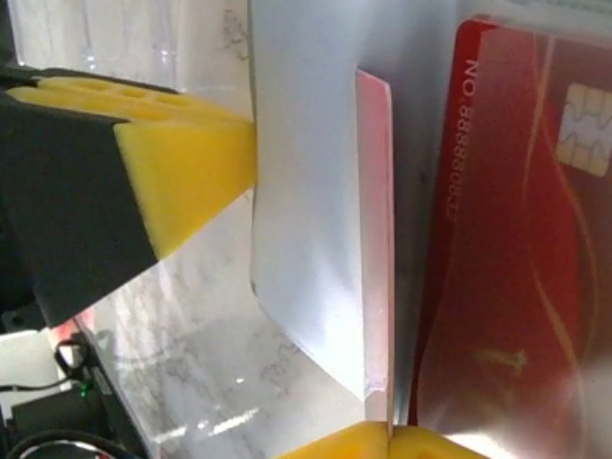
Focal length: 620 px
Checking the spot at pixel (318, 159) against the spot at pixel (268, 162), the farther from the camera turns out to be the spot at pixel (268, 162).
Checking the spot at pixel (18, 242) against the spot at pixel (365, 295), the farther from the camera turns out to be the spot at pixel (18, 242).
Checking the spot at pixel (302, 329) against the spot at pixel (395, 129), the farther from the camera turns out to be the spot at pixel (302, 329).
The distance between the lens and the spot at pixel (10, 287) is 0.171 meters.
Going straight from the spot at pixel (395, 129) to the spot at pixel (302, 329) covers 0.069 meters.
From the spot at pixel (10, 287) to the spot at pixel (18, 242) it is 0.016 meters.
